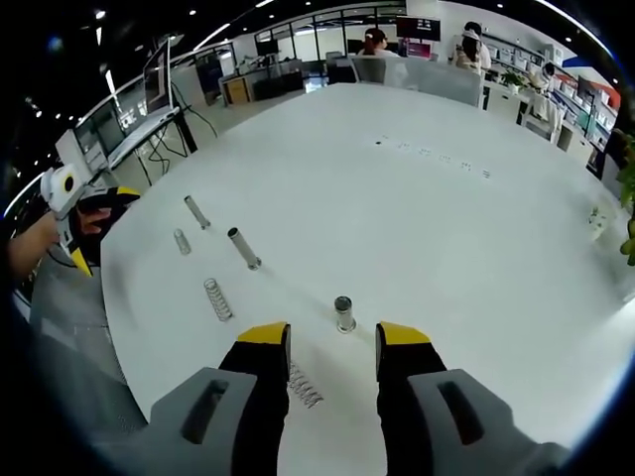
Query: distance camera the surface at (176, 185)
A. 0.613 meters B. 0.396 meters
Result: B
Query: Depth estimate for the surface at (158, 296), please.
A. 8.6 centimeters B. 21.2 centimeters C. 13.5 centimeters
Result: B
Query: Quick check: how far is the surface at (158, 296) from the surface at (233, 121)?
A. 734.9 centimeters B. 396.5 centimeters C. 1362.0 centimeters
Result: B
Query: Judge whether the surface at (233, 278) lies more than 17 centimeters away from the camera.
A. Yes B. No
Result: A
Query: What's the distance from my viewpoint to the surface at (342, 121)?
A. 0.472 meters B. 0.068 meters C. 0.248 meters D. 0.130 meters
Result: A
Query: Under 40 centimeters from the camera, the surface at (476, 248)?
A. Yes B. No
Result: A
